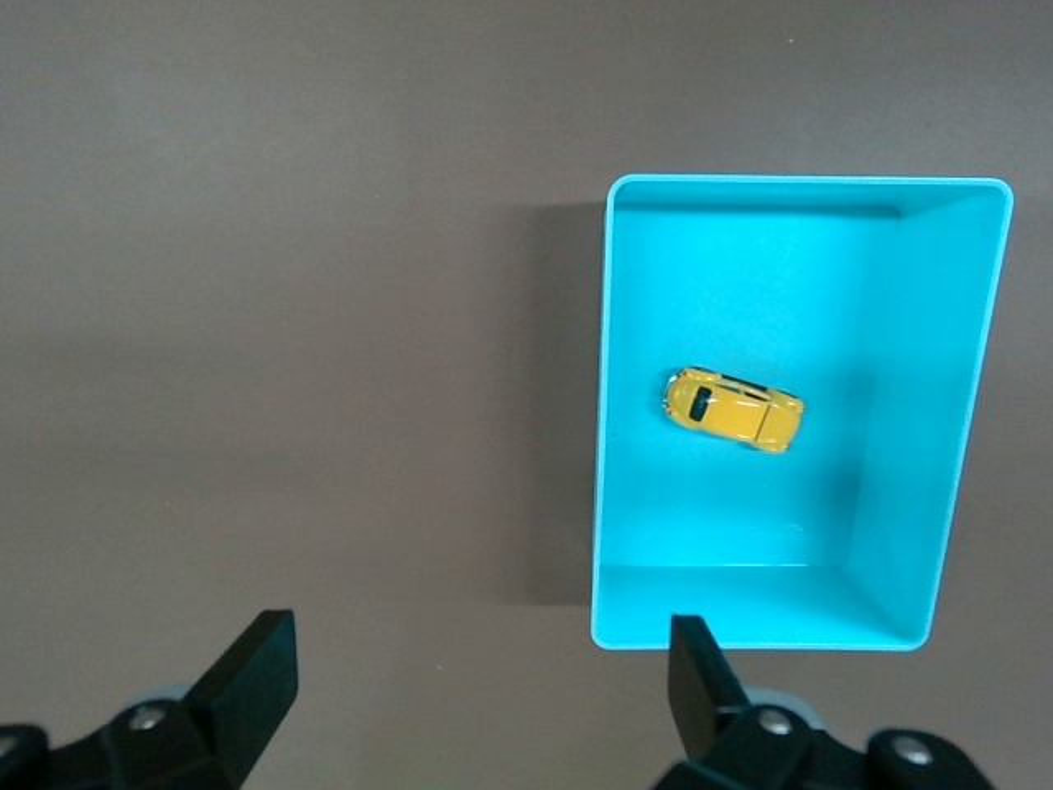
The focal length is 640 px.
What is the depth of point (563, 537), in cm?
53.6
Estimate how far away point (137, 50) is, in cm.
45.1
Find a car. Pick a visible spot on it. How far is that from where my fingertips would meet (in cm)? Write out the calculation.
Where the fingertips would meet: at (488, 629), depth ≈ 16.4 cm
Car: at (729, 407), depth ≈ 47.5 cm
Ahead = object depth - fingertip depth = 47.5 - 16.4 = 31.1 cm
Right of the fingertips ≈ 16.0 cm
Down from the fingertips ≈ -5.2 cm
Distance = √(ahead² + right² + down²) = √(31.1² + 16.0² + (-5.2)²) = 35.4 cm
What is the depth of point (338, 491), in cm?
52.8
